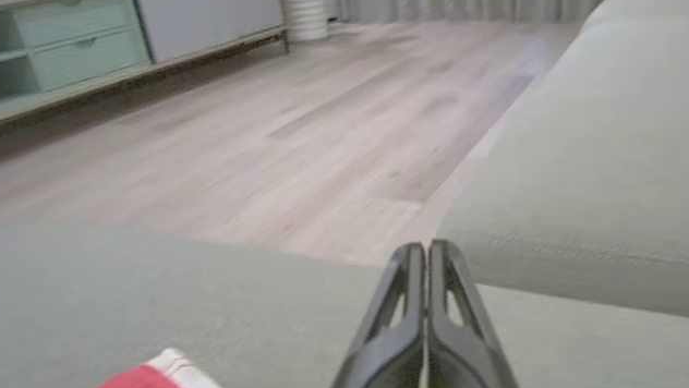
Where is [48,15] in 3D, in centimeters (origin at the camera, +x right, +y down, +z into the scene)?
(-100.5, -60.9, 199.5)

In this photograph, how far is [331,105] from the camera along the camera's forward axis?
2.116 meters

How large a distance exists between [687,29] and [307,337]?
1.080 meters

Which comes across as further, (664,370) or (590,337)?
(590,337)

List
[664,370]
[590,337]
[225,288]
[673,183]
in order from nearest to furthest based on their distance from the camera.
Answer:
[664,370] < [590,337] < [225,288] < [673,183]

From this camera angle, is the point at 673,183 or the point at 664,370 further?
the point at 673,183

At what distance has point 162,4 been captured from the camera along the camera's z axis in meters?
2.344

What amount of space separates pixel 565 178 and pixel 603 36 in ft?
2.445

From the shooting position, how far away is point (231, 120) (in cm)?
207.9

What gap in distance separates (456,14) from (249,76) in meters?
1.625

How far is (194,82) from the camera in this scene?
8.987 feet

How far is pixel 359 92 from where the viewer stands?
2250 mm

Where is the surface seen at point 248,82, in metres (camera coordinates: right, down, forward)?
(-0.442, -0.520, 2.617)

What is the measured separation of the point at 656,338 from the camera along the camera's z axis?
0.283 m

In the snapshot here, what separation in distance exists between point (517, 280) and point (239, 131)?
1.595 metres

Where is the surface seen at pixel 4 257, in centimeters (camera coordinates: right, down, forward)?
(-29.3, 5.6, 50.3)

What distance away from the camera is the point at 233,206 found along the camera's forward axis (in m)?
1.393

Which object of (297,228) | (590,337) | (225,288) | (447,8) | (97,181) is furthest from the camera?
(447,8)

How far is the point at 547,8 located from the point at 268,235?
278.4 centimetres

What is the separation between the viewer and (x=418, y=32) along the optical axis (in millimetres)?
3341

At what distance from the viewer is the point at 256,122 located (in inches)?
79.40

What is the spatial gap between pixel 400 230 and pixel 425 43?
2081mm

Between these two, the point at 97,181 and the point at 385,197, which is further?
the point at 97,181
